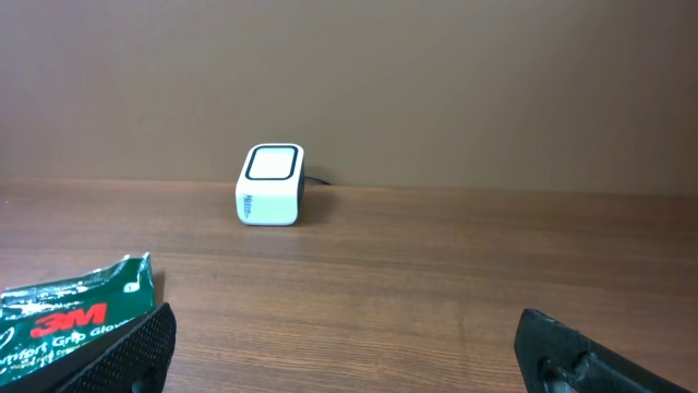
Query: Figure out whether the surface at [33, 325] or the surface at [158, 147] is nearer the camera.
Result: the surface at [33, 325]
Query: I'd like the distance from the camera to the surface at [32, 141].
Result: about 682 millimeters
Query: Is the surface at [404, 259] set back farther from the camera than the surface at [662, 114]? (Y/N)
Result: N
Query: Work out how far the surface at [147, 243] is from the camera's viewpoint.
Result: about 480 millimeters
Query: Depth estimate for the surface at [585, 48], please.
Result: about 506 millimeters
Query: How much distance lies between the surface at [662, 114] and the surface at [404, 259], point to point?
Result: about 465 millimeters
